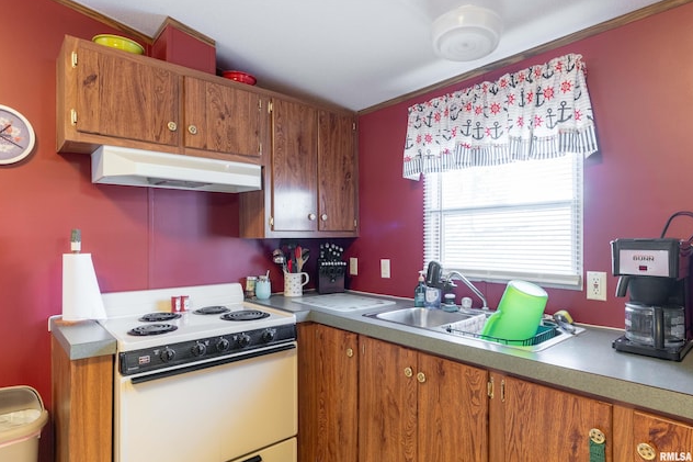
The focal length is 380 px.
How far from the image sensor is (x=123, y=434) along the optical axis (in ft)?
4.90

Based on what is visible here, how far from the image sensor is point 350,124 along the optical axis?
9.15ft

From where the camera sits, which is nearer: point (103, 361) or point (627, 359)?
point (627, 359)

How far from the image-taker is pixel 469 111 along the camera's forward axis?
2097 millimetres

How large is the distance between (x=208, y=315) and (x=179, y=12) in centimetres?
155

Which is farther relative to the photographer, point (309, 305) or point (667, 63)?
point (309, 305)

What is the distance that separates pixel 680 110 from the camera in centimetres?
149

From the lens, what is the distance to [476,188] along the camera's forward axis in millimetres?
2209

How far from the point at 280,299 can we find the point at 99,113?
142 centimetres

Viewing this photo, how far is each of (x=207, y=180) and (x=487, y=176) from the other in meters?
1.52

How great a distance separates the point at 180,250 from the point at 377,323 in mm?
1290

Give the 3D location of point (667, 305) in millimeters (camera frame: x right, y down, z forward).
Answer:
(1083, 252, 1293)

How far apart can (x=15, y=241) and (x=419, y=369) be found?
77.2 inches

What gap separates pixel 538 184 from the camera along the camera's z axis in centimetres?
193

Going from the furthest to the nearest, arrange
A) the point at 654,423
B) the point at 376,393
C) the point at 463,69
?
the point at 463,69 > the point at 376,393 > the point at 654,423

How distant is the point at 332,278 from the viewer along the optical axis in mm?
2771

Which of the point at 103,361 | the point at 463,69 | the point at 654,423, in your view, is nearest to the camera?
the point at 654,423

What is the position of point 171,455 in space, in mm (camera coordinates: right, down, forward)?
(-741, 952, 1611)

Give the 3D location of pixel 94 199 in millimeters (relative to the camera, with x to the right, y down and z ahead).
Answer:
(-1334, -169, 2011)

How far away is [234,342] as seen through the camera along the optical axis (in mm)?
1773

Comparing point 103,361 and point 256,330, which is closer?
point 103,361

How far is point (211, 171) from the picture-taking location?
1.96 metres

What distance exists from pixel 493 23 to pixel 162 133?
5.18 ft
